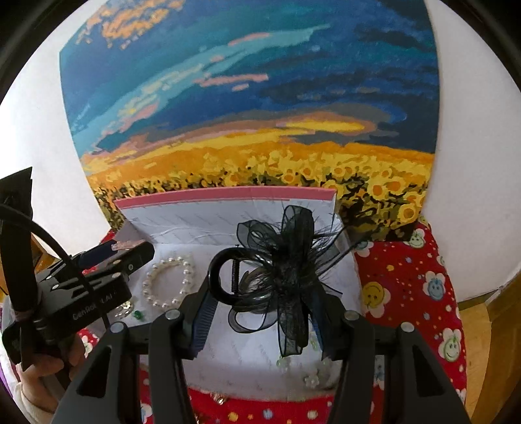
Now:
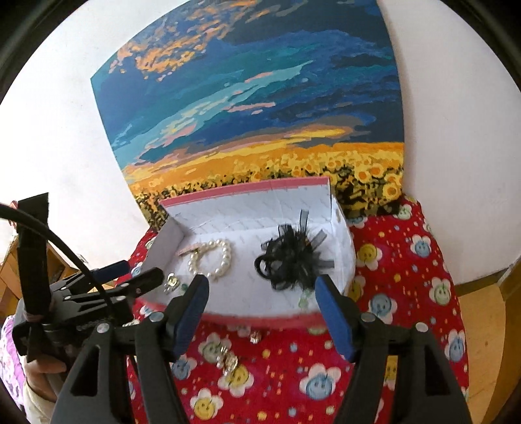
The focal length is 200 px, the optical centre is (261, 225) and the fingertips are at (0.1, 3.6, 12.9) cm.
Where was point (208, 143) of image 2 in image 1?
[172, 128]
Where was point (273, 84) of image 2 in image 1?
[268, 50]
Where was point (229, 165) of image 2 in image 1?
[197, 160]
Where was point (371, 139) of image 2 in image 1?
[396, 143]
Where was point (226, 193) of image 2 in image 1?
[192, 199]
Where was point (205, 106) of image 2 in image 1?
[172, 78]
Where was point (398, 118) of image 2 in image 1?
[433, 121]
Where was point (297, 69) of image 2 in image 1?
[306, 34]
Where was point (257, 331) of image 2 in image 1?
[221, 393]
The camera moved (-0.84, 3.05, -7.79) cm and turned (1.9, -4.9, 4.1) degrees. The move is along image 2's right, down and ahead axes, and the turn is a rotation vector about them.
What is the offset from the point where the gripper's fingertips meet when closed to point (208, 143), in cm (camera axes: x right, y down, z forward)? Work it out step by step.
Match in image 1: (172, 128)
Lens distortion: too large to triangulate
Depth ≈ 26.9 cm
Right of the camera ≈ -7.8 cm
Down from the camera ≈ -12.1 cm
From the fingertips = (right, down, depth) − fingertips = (-7.8, -12.1, 26.9) − (0.1, 3.6, 12.9) = (-7.9, -15.7, 14.0) cm
If I closed now, would that point be between the fingertips? no
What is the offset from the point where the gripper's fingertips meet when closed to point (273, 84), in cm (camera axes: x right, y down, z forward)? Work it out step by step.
Match in image 1: (268, 50)
Lens distortion: too large to triangulate
Depth ≈ 20.3 cm
Right of the camera ≈ 1.5 cm
Down from the camera ≈ -17.5 cm
From the fingertips = (right, down, depth) − fingertips = (1.5, -17.5, 20.3) − (0.1, 3.6, 12.9) = (1.4, -21.1, 7.4) cm
If I closed now, would that point be between the fingertips? no
